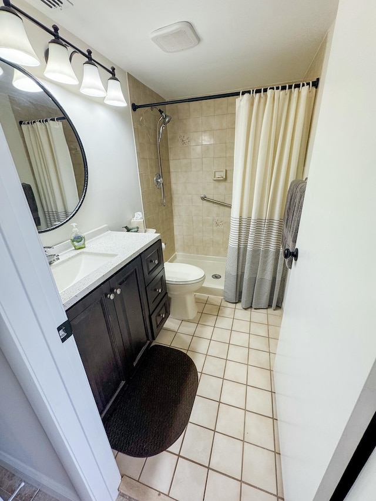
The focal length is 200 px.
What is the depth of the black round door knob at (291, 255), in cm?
97.9
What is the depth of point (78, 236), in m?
1.33
